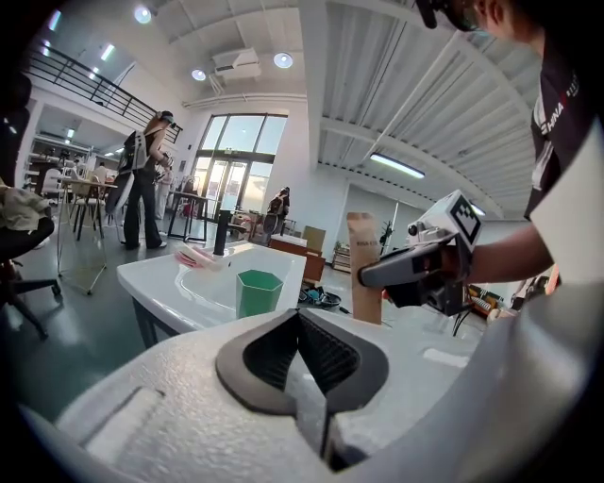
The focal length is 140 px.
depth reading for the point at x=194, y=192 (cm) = 417
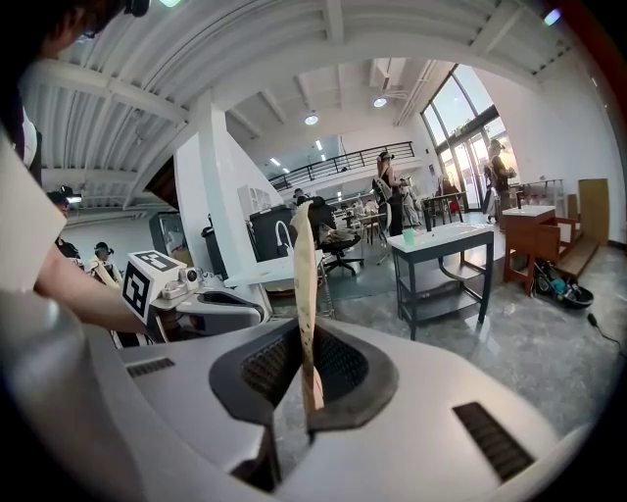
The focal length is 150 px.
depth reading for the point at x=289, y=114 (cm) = 509
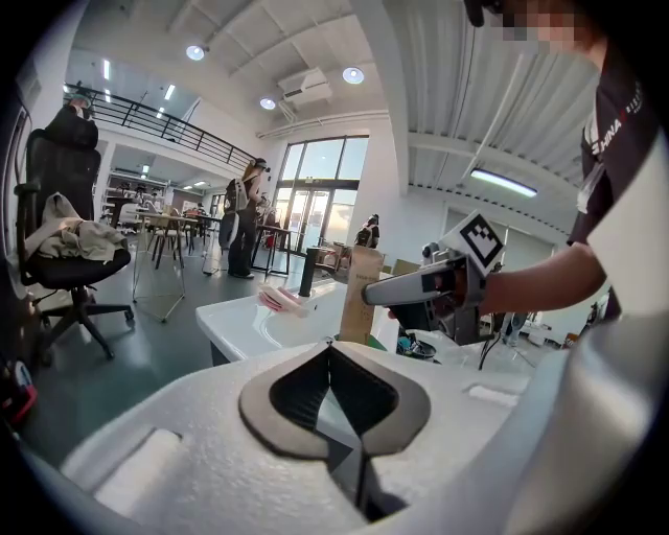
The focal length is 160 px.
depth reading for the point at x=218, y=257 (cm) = 257
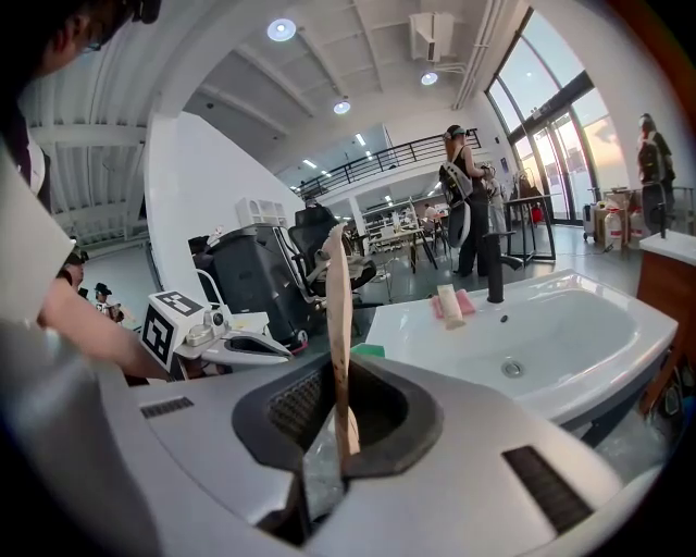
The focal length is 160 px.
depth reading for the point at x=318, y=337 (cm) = 135
